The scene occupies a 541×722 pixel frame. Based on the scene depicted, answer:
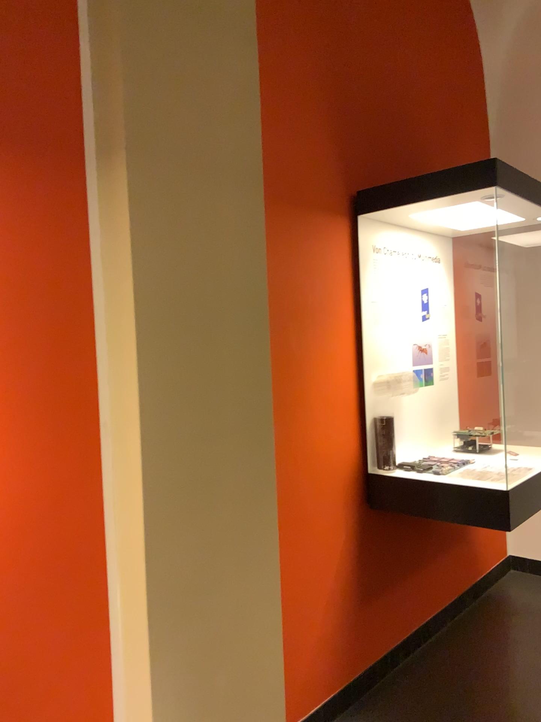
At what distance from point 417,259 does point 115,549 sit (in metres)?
1.93

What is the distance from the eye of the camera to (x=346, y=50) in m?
2.52

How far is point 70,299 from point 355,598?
1.70 meters

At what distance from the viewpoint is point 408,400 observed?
2797 millimetres

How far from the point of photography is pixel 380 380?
2.63 m

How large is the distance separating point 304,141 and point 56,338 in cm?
129

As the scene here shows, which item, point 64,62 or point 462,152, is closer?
point 64,62

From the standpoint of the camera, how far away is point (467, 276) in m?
3.10

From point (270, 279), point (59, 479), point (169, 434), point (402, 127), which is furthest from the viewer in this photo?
point (402, 127)

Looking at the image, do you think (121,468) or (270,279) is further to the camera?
(270,279)

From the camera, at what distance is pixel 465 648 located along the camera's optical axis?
9.10ft

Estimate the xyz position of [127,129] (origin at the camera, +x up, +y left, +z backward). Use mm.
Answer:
(579, 370, -1562)

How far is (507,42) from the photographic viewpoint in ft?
11.8

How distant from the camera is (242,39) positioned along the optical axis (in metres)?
1.89

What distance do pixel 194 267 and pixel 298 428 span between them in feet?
2.60

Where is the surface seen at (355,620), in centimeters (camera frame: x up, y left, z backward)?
(-109, -35, -246)

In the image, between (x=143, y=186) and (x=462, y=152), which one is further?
(x=462, y=152)

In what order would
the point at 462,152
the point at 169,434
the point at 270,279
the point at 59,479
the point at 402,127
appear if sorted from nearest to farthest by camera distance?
the point at 59,479 < the point at 169,434 < the point at 270,279 < the point at 402,127 < the point at 462,152

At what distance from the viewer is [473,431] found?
290 centimetres

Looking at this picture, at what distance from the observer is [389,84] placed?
109 inches

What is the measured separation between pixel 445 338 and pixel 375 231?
32.0 inches

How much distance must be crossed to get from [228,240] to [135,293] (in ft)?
1.26

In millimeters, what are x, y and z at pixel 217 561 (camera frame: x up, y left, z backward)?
(-603, 152, -1746)
